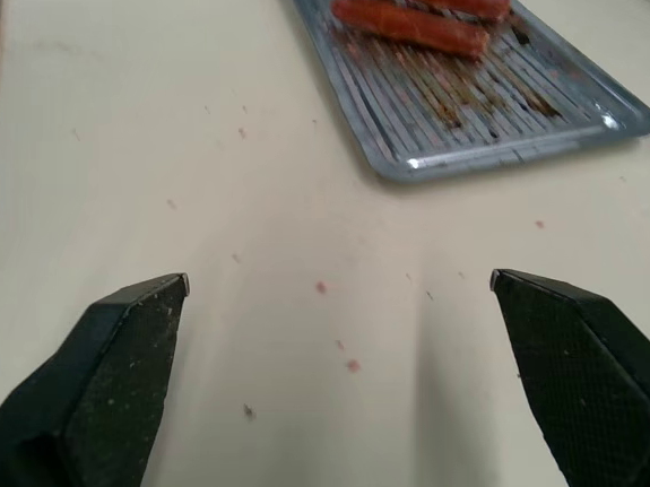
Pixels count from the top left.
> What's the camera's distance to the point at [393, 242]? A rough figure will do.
approx. 7 inches
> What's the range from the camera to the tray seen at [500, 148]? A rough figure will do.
approx. 8 inches
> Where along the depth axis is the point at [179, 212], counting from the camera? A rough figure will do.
approx. 7 inches
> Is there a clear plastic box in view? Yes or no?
no
